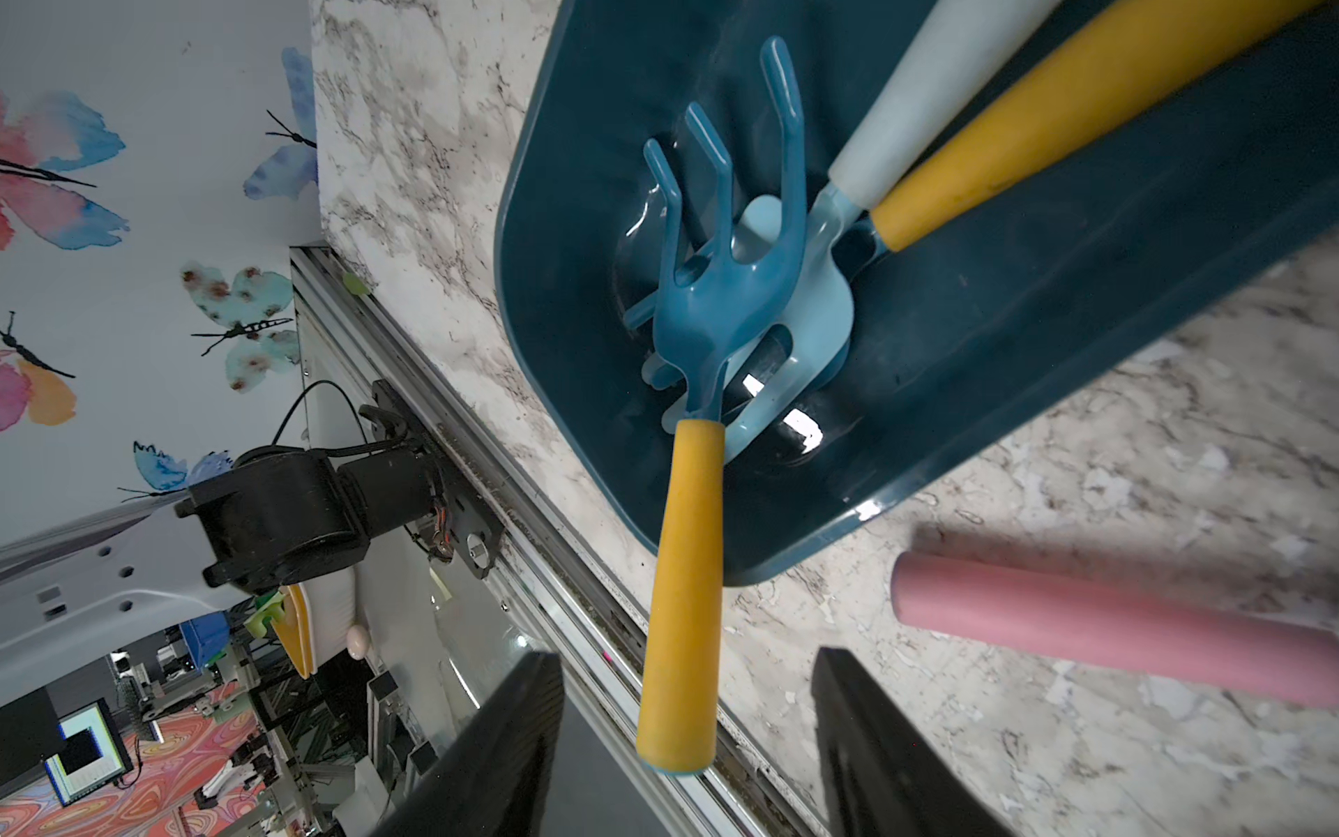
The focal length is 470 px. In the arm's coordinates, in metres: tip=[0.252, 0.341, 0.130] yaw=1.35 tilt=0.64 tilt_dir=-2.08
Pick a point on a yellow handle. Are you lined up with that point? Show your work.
Yellow handle: at (676, 725)
Spot straight below the gripper: (804, 552)
Offset right in the picture ≈ -0.019 m
Offset up in the picture ≈ -0.039 m
Picture right, in the arm's axes = (cos(yaw), sin(yaw)) = (cos(1.35), sin(1.35)) = (0.219, 0.976)
Picture up, in the arm's axes = (-sin(yaw), cos(yaw)) = (-0.976, 0.219)
Move = offset right · picture right + offset up · picture up = -0.019 · (0.219, 0.976) + (-0.039) · (-0.976, 0.219) = (0.034, -0.027) m
New position = tip + move = (0.252, 0.341) + (0.034, -0.027) = (0.286, 0.314) m
Distance to move = √(0.034² + (-0.027)²) = 0.043 m
Lined up (within 0.02 m)? 0.043 ≥ 0.02, so no
